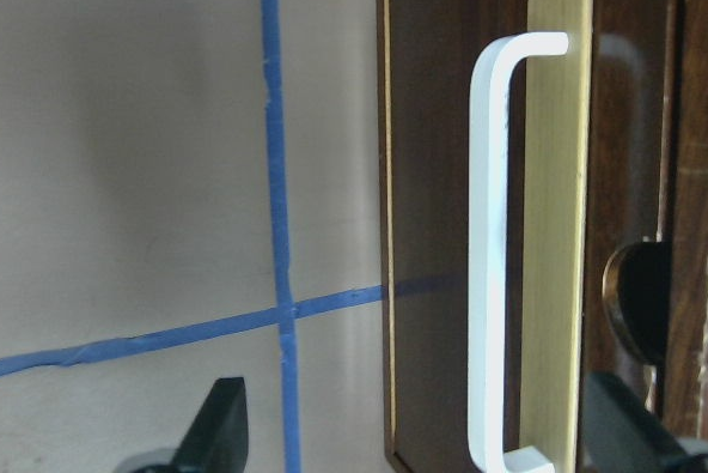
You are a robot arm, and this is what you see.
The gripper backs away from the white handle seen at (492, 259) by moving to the left.
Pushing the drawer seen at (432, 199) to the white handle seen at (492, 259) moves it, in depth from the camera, closer
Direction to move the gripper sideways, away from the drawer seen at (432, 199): left.
